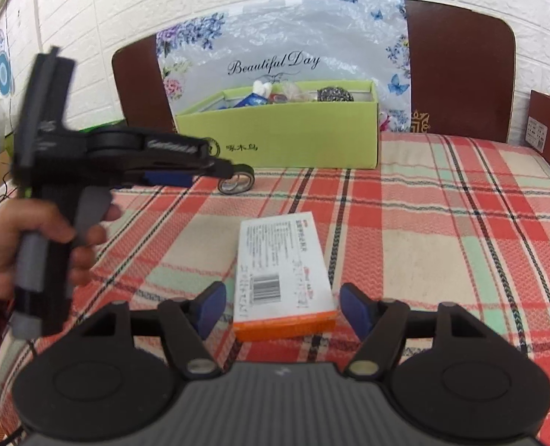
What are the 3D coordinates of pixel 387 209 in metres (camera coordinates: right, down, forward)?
(0.114, -0.014, 0.267)

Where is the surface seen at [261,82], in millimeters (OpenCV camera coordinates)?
(-25, -255, 459)

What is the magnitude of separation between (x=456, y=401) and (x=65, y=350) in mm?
92

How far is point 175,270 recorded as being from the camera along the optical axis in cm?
24.1

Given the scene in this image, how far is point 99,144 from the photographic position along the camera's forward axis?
0.413 feet

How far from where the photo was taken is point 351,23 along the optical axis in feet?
1.16

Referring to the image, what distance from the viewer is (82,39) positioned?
1.610ft

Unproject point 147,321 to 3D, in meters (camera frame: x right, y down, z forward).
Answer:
(-0.043, 0.033, 0.082)

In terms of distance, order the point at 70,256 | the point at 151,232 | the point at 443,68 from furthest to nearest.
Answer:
1. the point at 443,68
2. the point at 151,232
3. the point at 70,256

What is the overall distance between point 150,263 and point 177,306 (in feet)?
0.62

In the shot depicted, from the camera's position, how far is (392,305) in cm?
8.9

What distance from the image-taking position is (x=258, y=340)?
0.563 feet

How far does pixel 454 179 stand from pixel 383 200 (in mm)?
114

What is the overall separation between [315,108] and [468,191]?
0.691ft

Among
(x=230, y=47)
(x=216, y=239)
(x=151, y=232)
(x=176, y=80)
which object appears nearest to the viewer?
(x=216, y=239)

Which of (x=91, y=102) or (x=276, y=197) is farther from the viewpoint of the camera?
(x=91, y=102)

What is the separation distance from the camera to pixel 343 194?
11.72 inches

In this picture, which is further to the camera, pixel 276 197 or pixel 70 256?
pixel 276 197

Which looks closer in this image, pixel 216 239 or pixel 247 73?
pixel 216 239

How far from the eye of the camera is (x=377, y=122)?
29.0 centimetres

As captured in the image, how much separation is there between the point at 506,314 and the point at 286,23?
495 mm

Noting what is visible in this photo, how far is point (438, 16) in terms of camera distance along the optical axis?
0.971 feet

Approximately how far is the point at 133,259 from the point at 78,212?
0.14 meters
